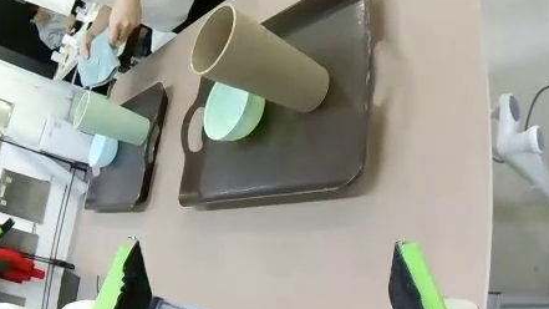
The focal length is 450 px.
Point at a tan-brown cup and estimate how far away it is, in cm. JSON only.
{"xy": [240, 55], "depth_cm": 47.0}
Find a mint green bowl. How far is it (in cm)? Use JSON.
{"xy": [233, 111], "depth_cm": 63.2}
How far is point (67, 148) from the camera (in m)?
4.194
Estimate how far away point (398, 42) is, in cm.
49.2
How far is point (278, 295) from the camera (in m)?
0.517
